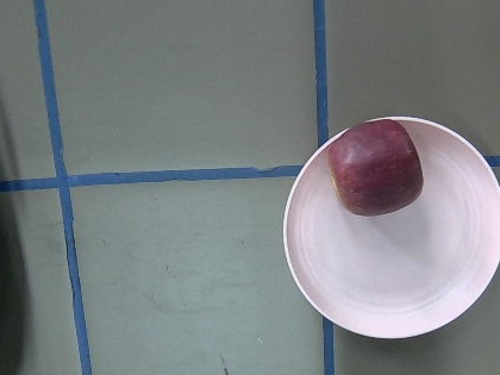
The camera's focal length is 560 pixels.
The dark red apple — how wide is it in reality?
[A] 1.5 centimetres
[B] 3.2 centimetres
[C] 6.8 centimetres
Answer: C
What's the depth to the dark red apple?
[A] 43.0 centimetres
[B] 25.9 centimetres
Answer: A
